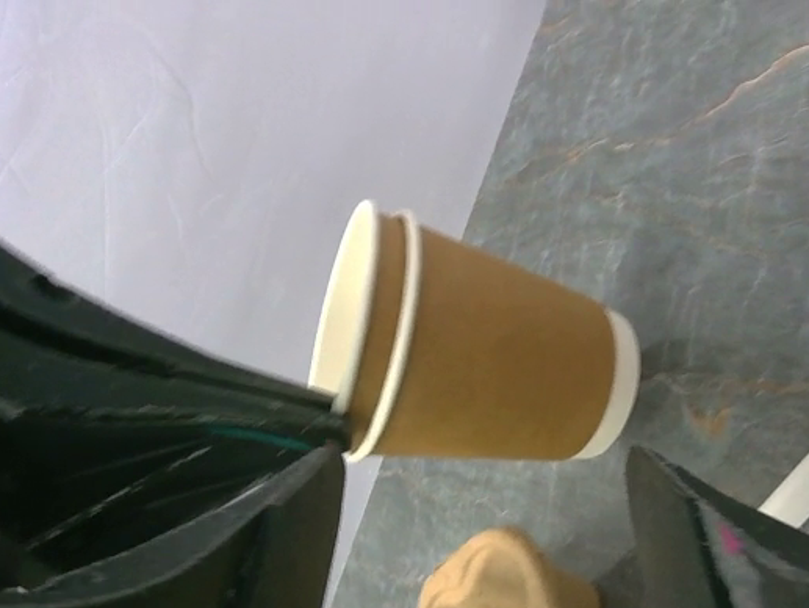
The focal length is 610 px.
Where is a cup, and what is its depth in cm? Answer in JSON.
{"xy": [456, 354], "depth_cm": 18.3}
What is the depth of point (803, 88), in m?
0.219
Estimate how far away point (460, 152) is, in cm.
48.7
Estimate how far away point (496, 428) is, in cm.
20.2
